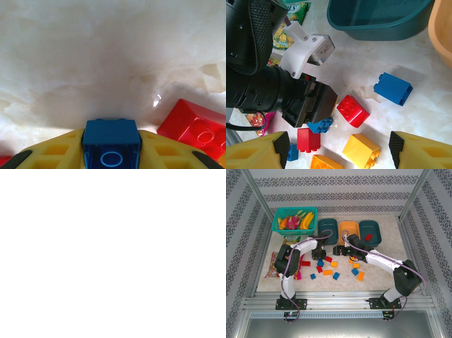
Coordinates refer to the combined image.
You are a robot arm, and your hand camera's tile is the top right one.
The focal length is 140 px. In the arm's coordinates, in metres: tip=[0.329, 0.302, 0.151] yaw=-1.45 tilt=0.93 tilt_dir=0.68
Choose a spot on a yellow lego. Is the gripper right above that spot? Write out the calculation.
Yellow lego: at (361, 150)
Going straight down, the gripper lands at: (393, 132)
Gap right in the image ≈ -0.037 m
Gap up in the image ≈ -0.024 m
Image right, in the arm's axes = (cos(yaw), sin(yaw)) = (cos(-1.45), sin(-1.45)) = (0.121, -0.993)
Image up, in the arm's axes = (-sin(yaw), cos(yaw)) = (0.993, 0.121)
Move = gap right · image right + gap up · image up = -0.037 · (0.121, -0.993) + (-0.024) · (0.993, 0.121) = (-0.028, 0.034) m
Goal = tip + move = (0.329, 0.302) + (-0.028, 0.034) = (0.301, 0.336) m
Distance to move = √((-0.028)² + 0.034²) = 0.044 m
Lined up (within 0.02 m)? 0.044 ≥ 0.02, so no
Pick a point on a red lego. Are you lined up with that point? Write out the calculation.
Red lego: at (352, 110)
Going straight down, the gripper lands at: (393, 132)
Gap right in the image ≈ -0.056 m
Gap up in the image ≈ 0.034 m
Image right, in the arm's axes = (cos(yaw), sin(yaw)) = (cos(-1.45), sin(-1.45)) = (0.121, -0.993)
Image up, in the arm's axes = (-sin(yaw), cos(yaw)) = (0.993, 0.121)
Move = gap right · image right + gap up · image up = -0.056 · (0.121, -0.993) + 0.034 · (0.993, 0.121) = (0.027, 0.060) m
Goal = tip + move = (0.329, 0.302) + (0.027, 0.060) = (0.356, 0.362) m
Distance to move = √(0.027² + 0.060²) = 0.066 m
Lined up (within 0.02 m)? 0.066 ≥ 0.02, so no
